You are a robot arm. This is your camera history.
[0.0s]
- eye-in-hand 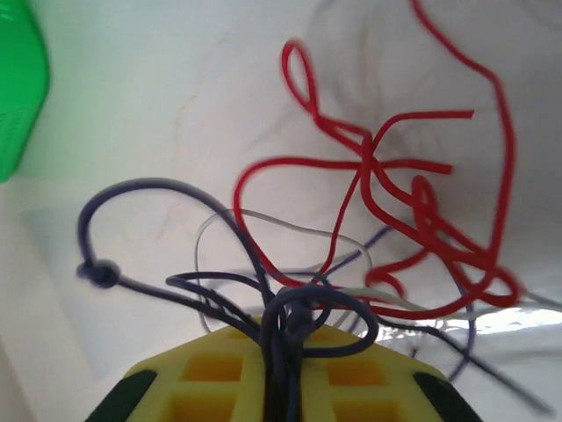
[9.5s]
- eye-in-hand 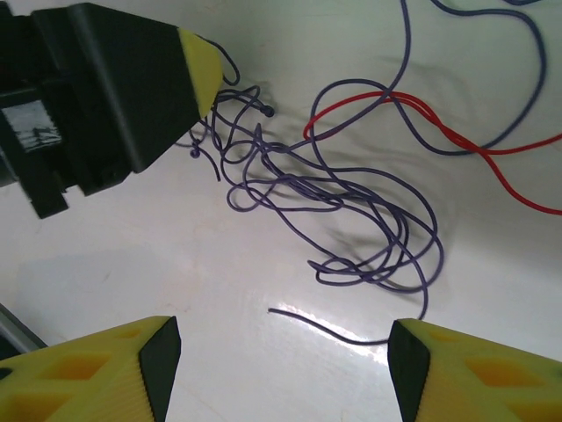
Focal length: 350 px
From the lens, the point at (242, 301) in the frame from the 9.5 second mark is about 8.2 in away.
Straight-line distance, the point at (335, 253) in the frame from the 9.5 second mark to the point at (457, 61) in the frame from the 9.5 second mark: 4.1 in.
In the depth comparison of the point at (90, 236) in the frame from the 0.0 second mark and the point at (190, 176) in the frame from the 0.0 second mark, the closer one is the point at (190, 176) in the frame from the 0.0 second mark.
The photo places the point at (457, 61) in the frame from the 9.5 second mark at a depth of 5.8 in.
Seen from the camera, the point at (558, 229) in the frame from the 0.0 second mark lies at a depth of 3.7 in.
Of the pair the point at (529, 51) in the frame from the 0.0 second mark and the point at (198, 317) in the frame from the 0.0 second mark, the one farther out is the point at (198, 317) in the frame from the 0.0 second mark.
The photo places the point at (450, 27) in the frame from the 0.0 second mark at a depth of 3.9 in.
